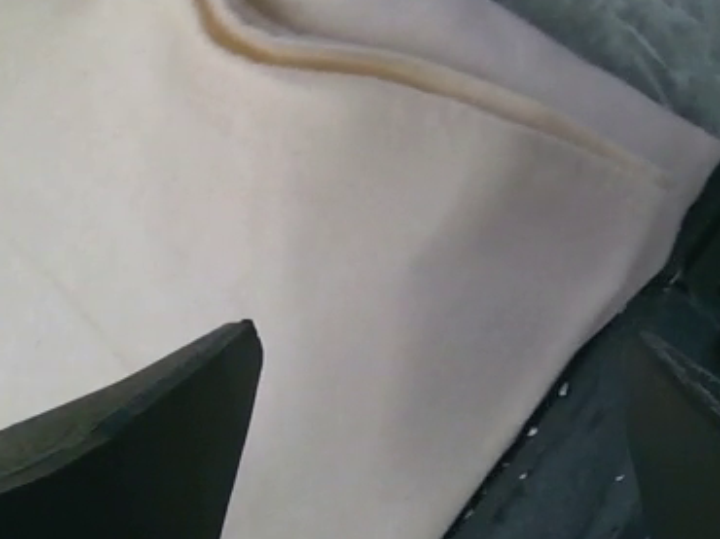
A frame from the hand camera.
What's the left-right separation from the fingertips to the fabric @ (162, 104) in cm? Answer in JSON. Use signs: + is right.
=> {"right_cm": -9.1}
